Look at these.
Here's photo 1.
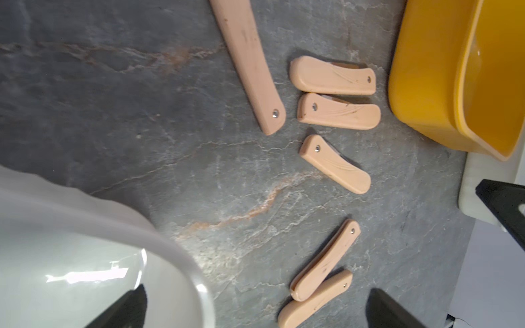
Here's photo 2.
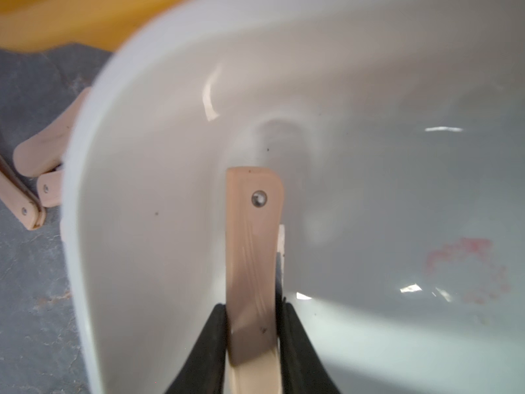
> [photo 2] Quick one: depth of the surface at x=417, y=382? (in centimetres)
about 10.1cm
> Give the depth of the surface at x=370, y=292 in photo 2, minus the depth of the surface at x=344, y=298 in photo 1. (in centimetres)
-17.3cm
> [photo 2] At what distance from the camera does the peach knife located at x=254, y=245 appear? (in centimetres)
about 8.9cm
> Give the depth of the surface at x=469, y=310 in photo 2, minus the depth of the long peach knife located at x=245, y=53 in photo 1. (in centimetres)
-5.3cm
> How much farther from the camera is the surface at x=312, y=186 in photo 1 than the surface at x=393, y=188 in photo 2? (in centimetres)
12.3cm
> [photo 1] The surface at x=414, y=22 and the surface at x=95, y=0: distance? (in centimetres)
about 25.7cm
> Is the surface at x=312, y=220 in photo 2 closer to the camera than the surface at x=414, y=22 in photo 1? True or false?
true
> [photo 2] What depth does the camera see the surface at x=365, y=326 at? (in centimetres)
about 10.0cm
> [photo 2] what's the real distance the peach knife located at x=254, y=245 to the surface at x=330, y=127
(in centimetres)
about 5.4cm
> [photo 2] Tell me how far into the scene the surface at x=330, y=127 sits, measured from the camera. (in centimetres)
about 9.2cm
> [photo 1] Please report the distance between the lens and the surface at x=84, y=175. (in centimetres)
about 11.1cm
